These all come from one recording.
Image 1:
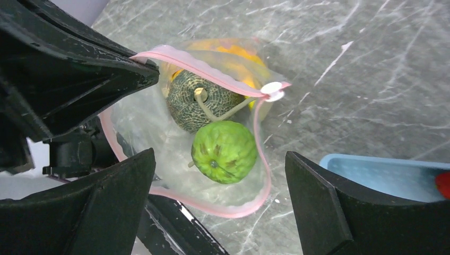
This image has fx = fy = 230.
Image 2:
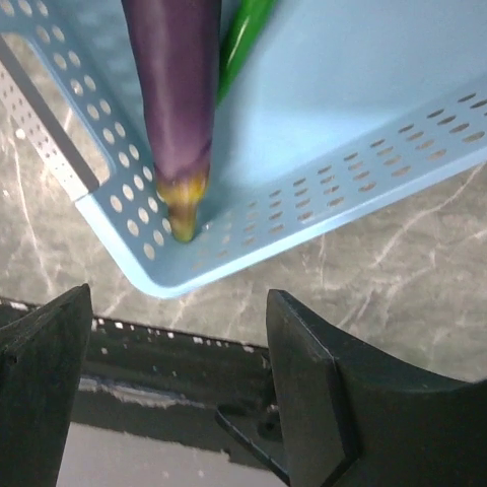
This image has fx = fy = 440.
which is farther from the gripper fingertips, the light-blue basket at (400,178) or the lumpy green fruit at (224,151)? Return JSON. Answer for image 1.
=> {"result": "light-blue basket"}
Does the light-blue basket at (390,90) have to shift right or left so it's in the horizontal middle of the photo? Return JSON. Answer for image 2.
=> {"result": "left"}
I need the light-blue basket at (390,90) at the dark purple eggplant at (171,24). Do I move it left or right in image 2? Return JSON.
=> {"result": "left"}
